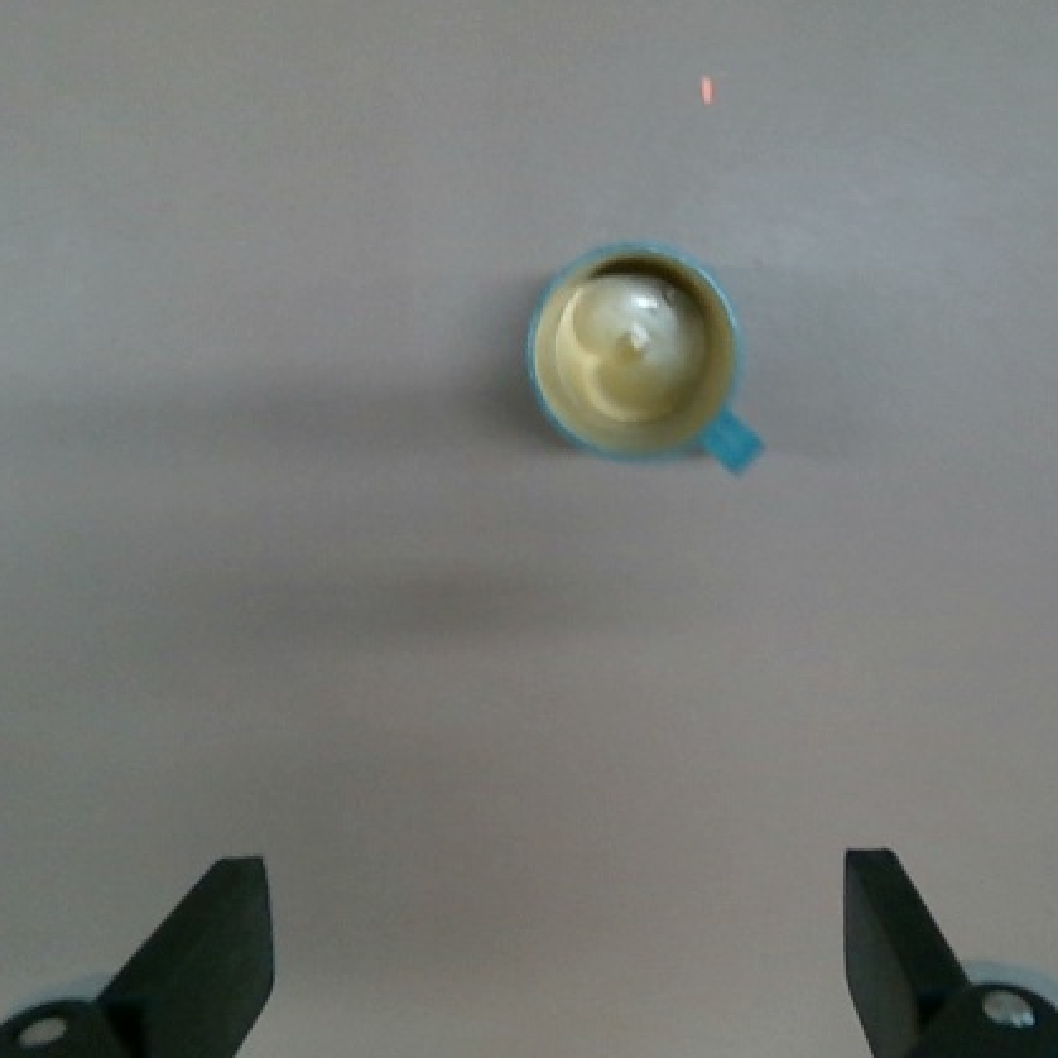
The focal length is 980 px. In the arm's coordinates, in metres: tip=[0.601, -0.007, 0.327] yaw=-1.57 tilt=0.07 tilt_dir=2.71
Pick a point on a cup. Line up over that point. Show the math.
Cup: at (635, 357)
Going straight down, the gripper lands at: (612, 519)
Error right in the image ≈ 0.012 m
Error up in the image ≈ 0.079 m
Image right, in the arm's axes = (cos(yaw), sin(yaw)) = (cos(-1.57), sin(-1.57)) = (0.001, -1.000)
Image up, in the arm's axes = (-sin(yaw), cos(yaw)) = (1.000, 0.001)
Move = error right · image right + error up · image up = 0.012 · (0.001, -1.000) + 0.079 · (1.000, 0.001) = (0.079, -0.012) m
Goal = tip + move = (0.601, -0.007) + (0.079, -0.012) = (0.680, -0.019) m
Distance to move = √(0.079² + (-0.012)²) = 0.080 m
Lined up before the move (within 0.02 m)? 0.080 ≥ 0.02, so no
